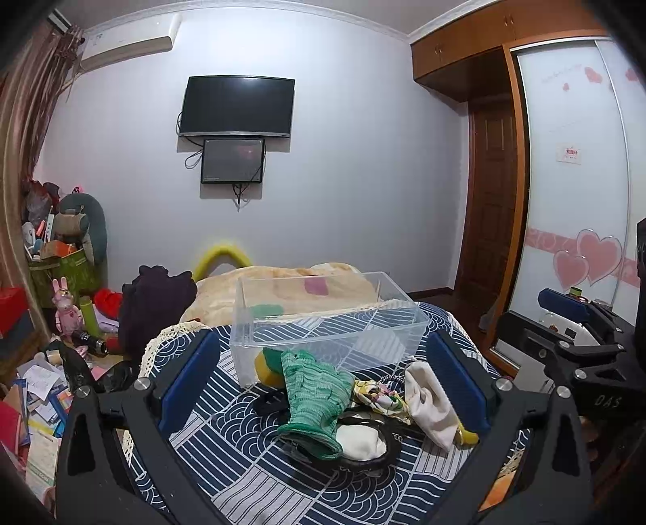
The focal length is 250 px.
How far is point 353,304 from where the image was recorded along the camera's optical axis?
17.96 inches

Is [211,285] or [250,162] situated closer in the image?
[211,285]

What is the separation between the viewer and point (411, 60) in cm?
159.8

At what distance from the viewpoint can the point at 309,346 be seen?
268 millimetres

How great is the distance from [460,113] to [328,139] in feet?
5.049

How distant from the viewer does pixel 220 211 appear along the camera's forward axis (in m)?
1.492

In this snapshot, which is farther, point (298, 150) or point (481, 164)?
point (481, 164)

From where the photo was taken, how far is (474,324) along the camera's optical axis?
1758 mm

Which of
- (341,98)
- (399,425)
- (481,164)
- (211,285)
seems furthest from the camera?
(481,164)

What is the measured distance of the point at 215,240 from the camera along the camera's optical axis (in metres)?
1.531

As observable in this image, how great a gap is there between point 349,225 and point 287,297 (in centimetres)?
147.6

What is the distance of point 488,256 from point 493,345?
0.916m

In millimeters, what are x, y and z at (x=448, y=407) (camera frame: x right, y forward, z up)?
(128, 199, -150)

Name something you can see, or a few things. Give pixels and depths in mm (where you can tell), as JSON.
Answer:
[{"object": "cream cloth pouch", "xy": [428, 404], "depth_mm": 217}, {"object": "beige blanket", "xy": [283, 283], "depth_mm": 404}, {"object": "floral scrunchie", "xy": [378, 398], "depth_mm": 206}, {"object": "wardrobe", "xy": [573, 202]}, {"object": "navy patterned cloth", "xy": [226, 440], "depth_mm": 199}, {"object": "clear plastic bin", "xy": [327, 323]}]

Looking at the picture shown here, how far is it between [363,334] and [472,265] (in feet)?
7.319

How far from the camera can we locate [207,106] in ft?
3.972

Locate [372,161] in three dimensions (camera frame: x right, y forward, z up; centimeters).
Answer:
(36.7, 174.7, 75.2)

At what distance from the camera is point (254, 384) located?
280 mm
